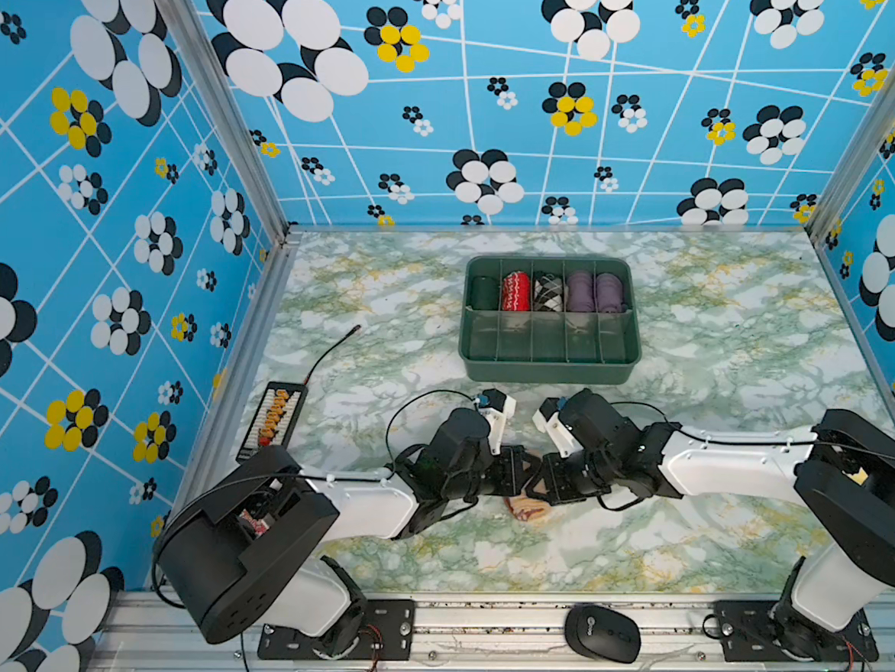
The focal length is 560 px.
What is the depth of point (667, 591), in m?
0.787
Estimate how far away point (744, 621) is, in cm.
75.5
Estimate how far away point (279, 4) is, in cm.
89.7
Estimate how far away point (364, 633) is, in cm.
74.4
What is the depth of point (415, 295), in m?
1.116
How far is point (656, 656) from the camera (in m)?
0.729
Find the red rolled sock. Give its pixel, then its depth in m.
(517, 286), 1.049 m
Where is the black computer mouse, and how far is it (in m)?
(593, 631), 0.727 m
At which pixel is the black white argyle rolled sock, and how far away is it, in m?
(547, 287), 1.044 m
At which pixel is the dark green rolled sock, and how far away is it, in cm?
(485, 290), 105.0 cm
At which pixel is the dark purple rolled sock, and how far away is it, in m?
(609, 286), 1.046 m
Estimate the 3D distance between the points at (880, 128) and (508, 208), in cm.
72.1
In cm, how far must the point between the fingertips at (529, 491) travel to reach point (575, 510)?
7.6
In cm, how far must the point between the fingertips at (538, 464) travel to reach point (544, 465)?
9.9
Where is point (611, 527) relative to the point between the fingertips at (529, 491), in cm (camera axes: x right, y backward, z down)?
12.1, 1.4, 4.8
